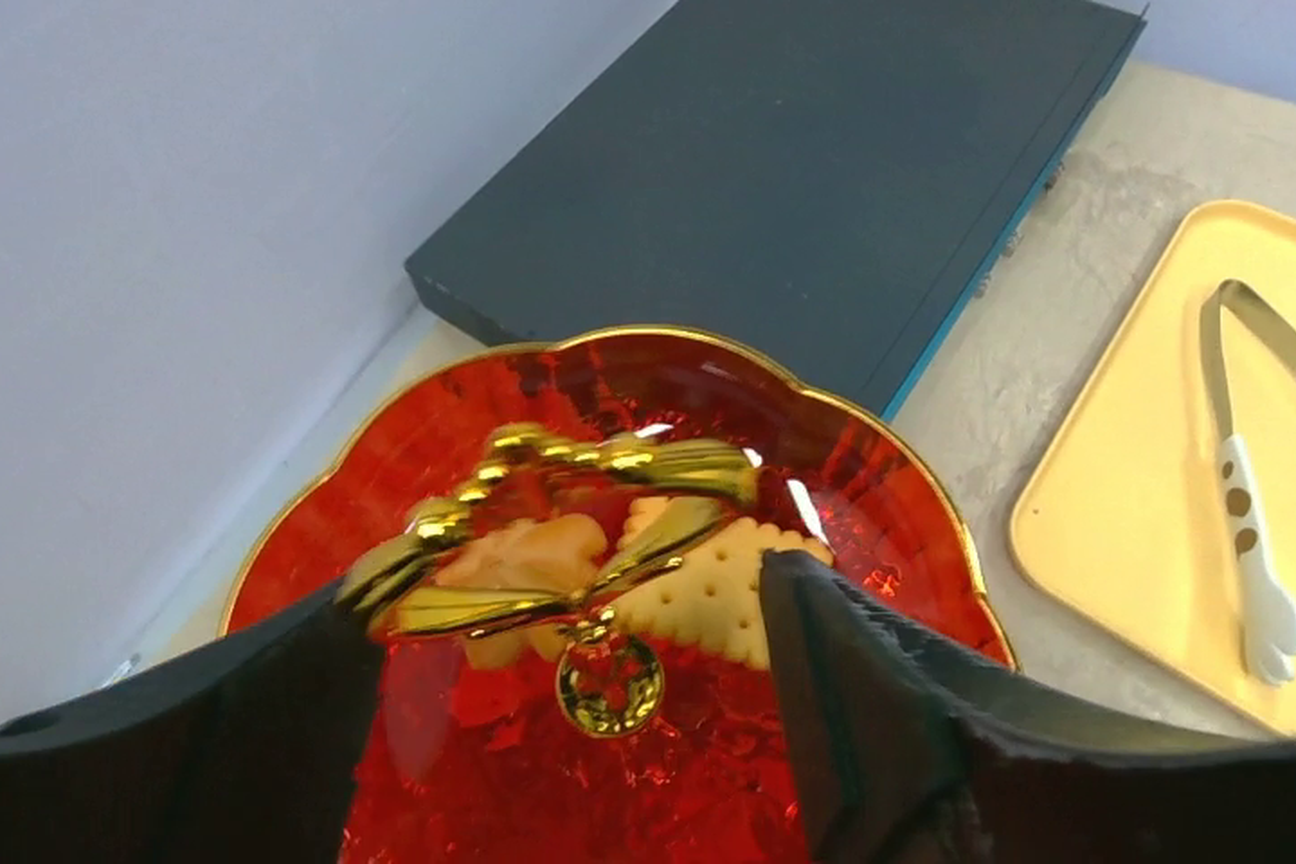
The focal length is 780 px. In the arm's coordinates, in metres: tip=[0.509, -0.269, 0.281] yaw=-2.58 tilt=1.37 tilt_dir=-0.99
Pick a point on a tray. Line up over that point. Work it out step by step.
Tray: at (1118, 531)
Where the gripper would land: (662, 762)
Error right in the picture ~ 0.241 m
Error up in the picture ~ 0.107 m
Picture right, in the arm's axes = (cos(yaw), sin(yaw)) = (cos(-2.58), sin(-2.58)) = (-0.846, -0.533)
Picture up, in the arm's axes = (-sin(yaw), cos(yaw)) = (0.533, -0.846)
Move = error right * picture right + error up * picture up = 0.241 * (-0.846, -0.533) + 0.107 * (0.533, -0.846) = (-0.147, -0.219) m
New position = tip + move = (0.509, -0.269) + (-0.147, -0.219) = (0.362, -0.488) m
Length of the move = sqrt((-0.147)**2 + (-0.219)**2) = 0.264 m
Lined up already (within 0.02 m)? 0.264 >= 0.02, so no
